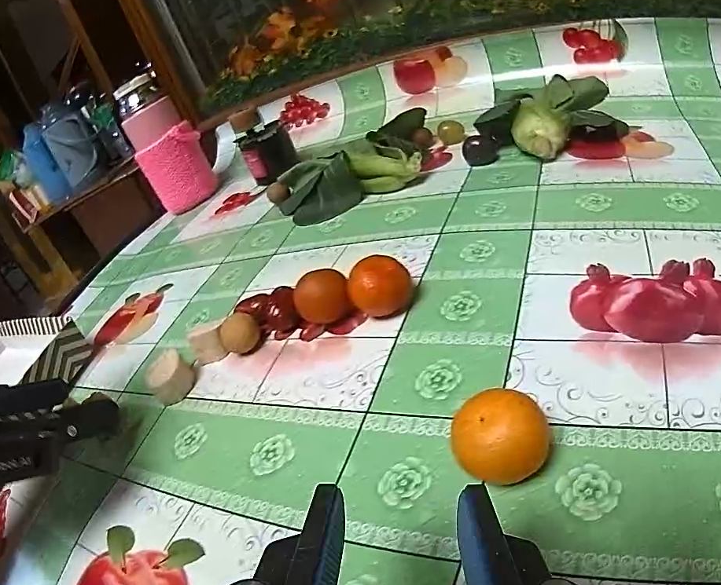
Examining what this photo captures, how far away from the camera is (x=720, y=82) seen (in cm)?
37.6

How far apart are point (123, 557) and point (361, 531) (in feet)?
0.40

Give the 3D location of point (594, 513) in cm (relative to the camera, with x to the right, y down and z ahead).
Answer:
(7.8, 7.1, 13.5)

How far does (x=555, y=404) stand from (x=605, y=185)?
0.639 ft

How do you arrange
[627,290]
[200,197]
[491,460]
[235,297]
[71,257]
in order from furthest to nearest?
[71,257], [200,197], [235,297], [627,290], [491,460]

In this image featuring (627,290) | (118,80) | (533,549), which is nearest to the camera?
(533,549)

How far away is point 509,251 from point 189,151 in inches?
17.71

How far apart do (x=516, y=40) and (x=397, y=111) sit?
16.8 cm

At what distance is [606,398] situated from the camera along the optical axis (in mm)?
170

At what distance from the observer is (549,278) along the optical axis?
9.46 inches

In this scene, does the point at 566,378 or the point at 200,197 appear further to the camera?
the point at 200,197

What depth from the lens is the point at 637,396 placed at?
165 mm

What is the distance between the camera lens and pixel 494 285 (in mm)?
250

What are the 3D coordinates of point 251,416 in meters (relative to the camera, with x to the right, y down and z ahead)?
(-0.056, 0.062, 0.236)

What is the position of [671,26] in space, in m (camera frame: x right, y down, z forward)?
(0.318, -0.306, 0.385)

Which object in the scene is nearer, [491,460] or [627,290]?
[491,460]

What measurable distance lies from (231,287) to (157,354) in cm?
7.6

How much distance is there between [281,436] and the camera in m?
0.22

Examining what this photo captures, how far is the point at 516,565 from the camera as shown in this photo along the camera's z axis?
78mm

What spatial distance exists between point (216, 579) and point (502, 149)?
385 millimetres

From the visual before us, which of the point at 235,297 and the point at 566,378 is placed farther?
the point at 235,297

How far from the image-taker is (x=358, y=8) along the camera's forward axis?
48.18 inches

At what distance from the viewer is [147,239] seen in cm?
58.2
